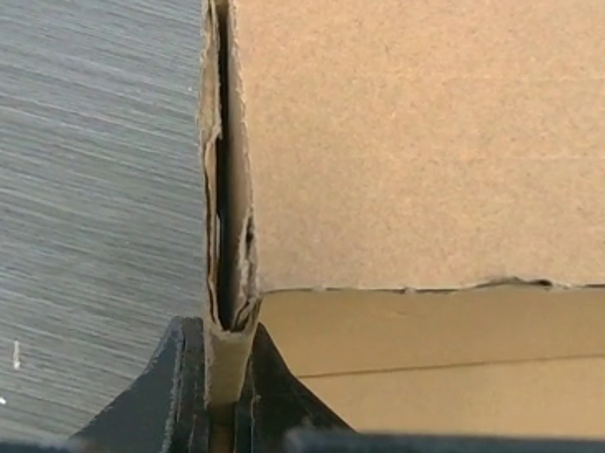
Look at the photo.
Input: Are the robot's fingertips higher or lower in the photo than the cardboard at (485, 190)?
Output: Lower
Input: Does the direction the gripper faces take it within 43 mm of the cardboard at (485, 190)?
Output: No
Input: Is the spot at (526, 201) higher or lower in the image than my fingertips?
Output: Higher
